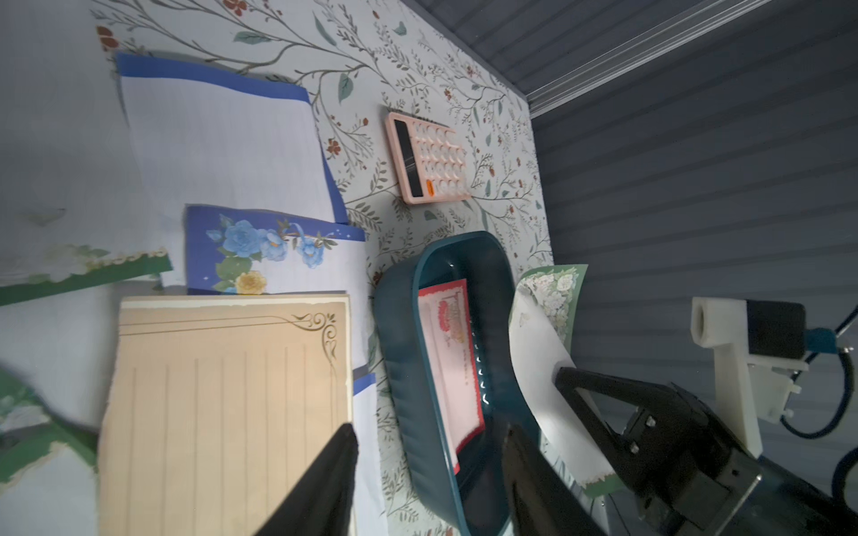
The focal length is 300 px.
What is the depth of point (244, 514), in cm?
17.2
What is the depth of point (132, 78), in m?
0.164
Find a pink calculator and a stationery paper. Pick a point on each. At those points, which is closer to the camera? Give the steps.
Pink calculator: at (427, 151), depth ≈ 33.1 cm
Stationery paper: at (230, 400), depth ≈ 17.6 cm
Compare the depths: 17.6 < 33.1
Answer: stationery paper
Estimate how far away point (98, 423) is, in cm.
13.8
